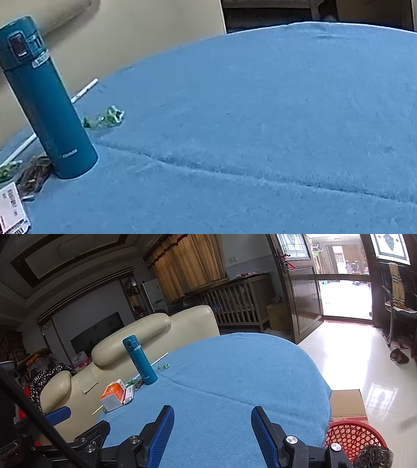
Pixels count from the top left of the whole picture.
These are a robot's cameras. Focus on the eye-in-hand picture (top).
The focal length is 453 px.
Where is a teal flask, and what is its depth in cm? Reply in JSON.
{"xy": [45, 100], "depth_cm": 50.7}
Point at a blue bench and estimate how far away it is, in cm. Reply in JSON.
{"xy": [310, 199], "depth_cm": 41.6}
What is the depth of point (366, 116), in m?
0.495
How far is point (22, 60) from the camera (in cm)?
46.8
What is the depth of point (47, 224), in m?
0.500
